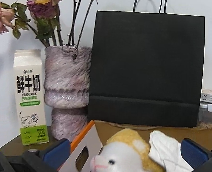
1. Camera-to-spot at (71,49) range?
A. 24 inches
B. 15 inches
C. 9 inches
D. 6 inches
B.
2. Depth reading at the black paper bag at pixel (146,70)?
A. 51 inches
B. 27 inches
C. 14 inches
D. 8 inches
C.
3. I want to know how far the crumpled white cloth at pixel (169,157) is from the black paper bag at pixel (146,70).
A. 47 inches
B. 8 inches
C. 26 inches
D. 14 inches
B.
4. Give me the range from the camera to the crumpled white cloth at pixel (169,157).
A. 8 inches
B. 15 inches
A.
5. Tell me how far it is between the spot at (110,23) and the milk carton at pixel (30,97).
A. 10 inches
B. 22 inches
A.
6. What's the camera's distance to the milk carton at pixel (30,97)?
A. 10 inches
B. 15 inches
B.
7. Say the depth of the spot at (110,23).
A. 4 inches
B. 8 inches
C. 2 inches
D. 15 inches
D.
